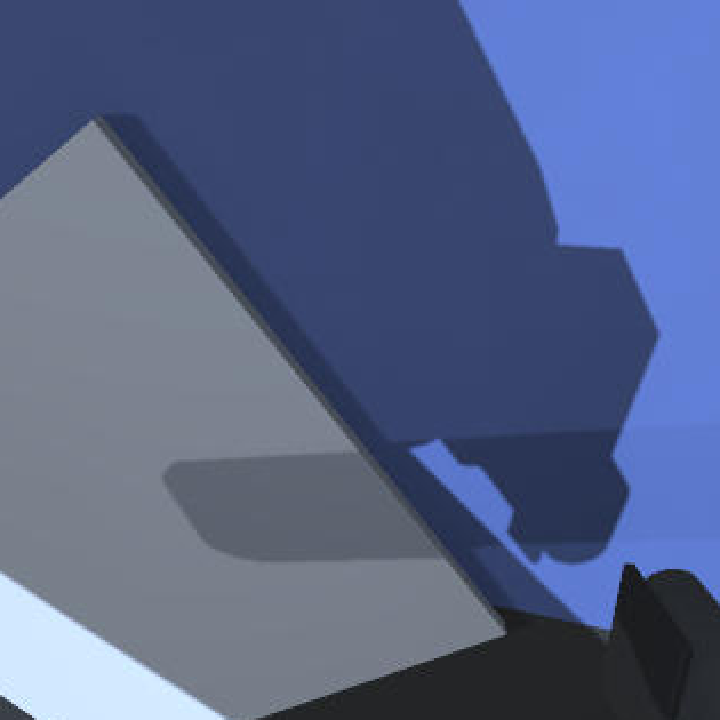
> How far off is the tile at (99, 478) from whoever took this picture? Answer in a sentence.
The range from the camera to the tile at (99, 478) is 0.114 m.
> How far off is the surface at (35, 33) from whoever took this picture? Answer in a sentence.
The range from the camera to the surface at (35, 33) is 0.085 m.
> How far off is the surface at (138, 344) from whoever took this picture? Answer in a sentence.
The range from the camera to the surface at (138, 344) is 0.101 m.
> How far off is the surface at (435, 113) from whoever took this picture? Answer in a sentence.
The range from the camera to the surface at (435, 113) is 0.087 m.
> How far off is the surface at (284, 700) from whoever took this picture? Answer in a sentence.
The range from the camera to the surface at (284, 700) is 0.140 m.
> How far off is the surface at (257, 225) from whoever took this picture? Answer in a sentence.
The range from the camera to the surface at (257, 225) is 0.094 m.
